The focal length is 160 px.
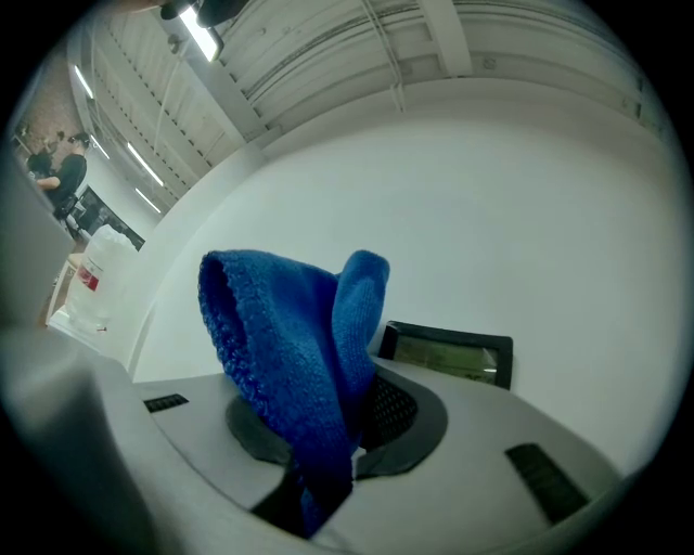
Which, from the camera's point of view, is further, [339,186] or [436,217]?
[339,186]

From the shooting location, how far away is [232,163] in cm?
103.4

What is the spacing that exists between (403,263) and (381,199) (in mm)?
121

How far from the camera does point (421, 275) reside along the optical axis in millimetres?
128

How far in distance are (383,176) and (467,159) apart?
0.144 meters

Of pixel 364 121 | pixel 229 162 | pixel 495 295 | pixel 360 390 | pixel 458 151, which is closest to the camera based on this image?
pixel 360 390

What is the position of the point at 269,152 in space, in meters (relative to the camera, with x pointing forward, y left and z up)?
(1.142, 0.668, 1.054)

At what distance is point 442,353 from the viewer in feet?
0.279

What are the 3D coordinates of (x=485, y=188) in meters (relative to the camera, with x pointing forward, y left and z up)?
(0.149, -0.166, 0.104)

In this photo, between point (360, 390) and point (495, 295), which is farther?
point (495, 295)

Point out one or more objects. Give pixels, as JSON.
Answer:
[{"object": "cloth", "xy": [292, 359]}]

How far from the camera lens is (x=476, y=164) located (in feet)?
0.587

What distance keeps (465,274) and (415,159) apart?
0.254 meters

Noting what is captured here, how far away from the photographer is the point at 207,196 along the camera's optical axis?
1.010m

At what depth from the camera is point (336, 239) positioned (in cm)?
20.7

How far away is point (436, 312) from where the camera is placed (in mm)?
107

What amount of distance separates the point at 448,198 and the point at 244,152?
1616mm

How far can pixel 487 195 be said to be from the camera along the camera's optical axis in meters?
0.141
